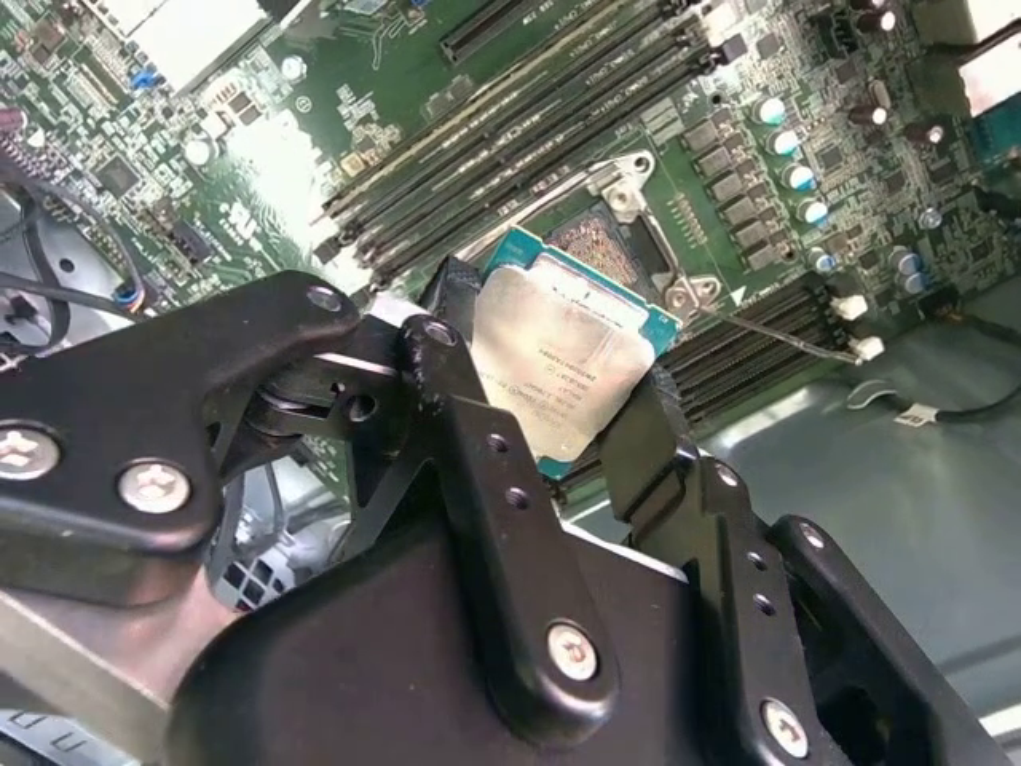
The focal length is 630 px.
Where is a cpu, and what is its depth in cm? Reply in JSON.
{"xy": [568, 361], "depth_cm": 14.6}
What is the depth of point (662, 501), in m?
0.126
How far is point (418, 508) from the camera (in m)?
0.094
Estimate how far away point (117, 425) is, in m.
0.066
